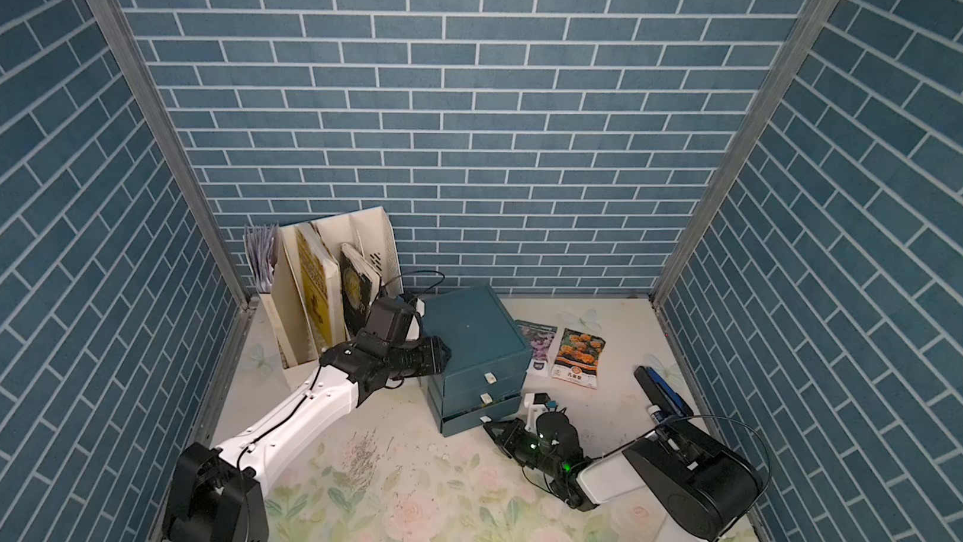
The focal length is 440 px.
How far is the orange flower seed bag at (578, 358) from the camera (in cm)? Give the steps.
Endpoints: (556, 351), (600, 365)
True span ~ 11.3 cm
Span in pixels = sqrt((600 - 556)**2 + (365 - 351)**2) = 46 px
Distance from the camera = focal length * true span / span in pixels = 440 * 11.3 / 46 = 108.1 cm
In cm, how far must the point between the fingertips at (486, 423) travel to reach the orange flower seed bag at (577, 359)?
32.2
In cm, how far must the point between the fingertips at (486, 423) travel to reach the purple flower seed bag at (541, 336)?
32.1
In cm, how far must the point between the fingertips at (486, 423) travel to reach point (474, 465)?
9.2
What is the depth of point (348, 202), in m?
1.042
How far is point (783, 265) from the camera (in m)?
0.837
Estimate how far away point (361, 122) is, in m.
0.899
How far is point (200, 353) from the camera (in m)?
1.061
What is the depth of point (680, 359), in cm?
117.6
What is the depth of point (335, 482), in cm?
90.0
